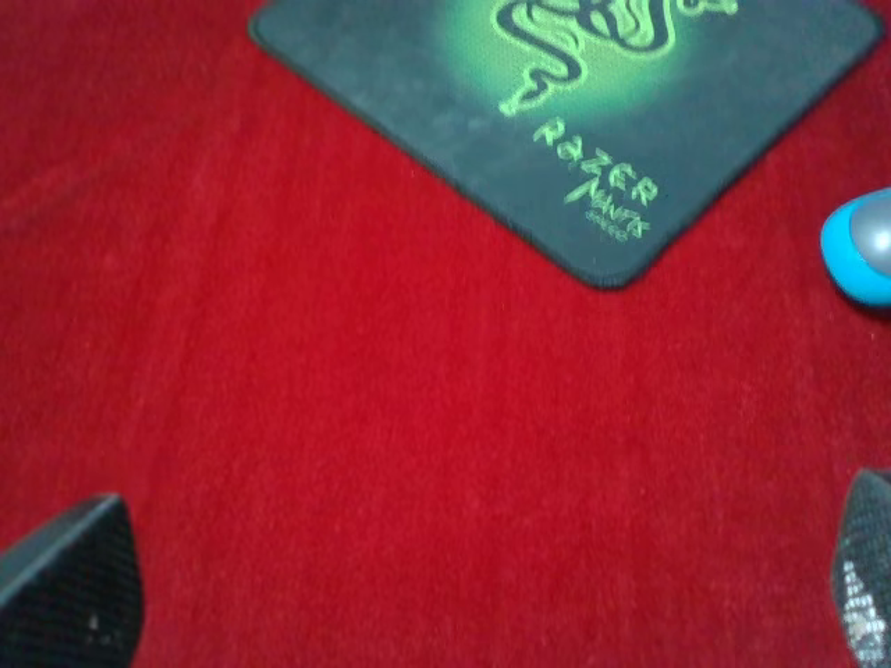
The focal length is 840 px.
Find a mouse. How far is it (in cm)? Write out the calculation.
Pixel: (855, 240)
Edge pixels: (855, 199), (855, 299)
Size in the image = 299 − 199 = 100 px
Real size ≈ 4.6 cm
Depth = focal length × real size ÷ size in the image = 840 × 4.6 ÷ 100 = 38.6 cm
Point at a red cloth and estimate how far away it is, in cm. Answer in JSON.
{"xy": [391, 444], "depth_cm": 36.7}
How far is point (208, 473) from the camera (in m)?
0.364
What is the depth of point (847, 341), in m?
0.381
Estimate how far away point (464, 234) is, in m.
0.418
